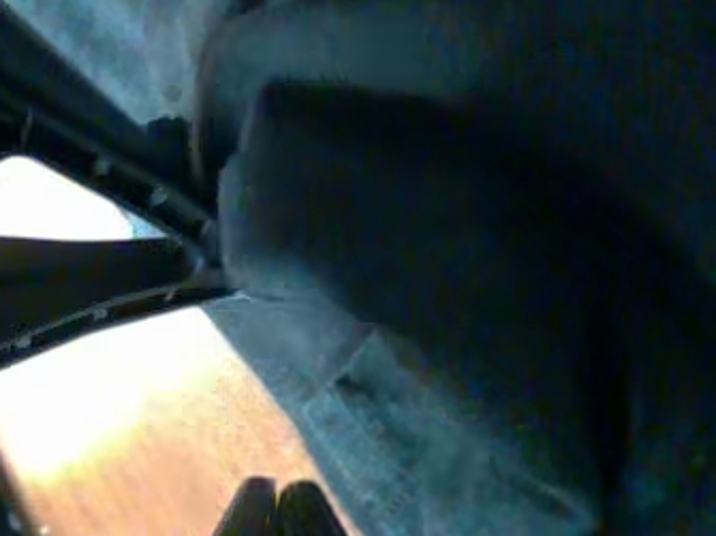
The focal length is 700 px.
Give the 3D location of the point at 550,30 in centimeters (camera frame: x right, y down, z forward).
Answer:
(2.5, -3.1, 9.4)

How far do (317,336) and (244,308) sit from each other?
25 mm

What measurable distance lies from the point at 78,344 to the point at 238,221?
148 mm

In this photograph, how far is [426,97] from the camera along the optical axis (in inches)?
4.18

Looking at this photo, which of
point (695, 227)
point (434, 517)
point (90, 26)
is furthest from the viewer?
point (90, 26)

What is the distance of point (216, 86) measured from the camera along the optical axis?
0.13 m

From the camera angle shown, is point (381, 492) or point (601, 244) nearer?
point (601, 244)

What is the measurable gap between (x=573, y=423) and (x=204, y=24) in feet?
0.35

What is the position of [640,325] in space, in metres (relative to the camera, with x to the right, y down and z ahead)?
(0.038, 0.008, 0.099)

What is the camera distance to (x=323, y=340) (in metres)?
0.14

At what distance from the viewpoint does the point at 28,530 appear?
287 mm

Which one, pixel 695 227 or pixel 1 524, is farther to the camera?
pixel 1 524

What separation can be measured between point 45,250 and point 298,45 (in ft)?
0.21

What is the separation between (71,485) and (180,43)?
0.18 m

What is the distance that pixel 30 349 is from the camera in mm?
119

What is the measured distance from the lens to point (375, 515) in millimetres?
128

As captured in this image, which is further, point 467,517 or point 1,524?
point 1,524

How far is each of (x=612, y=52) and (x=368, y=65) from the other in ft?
0.12

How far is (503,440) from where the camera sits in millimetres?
100

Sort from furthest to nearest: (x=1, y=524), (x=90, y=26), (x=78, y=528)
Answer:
(x=1, y=524) → (x=78, y=528) → (x=90, y=26)

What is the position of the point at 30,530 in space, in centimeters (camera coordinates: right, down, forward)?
(-14.2, 11.4, 28.7)

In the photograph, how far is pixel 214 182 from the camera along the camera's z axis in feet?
0.42

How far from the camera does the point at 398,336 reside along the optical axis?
0.334 feet
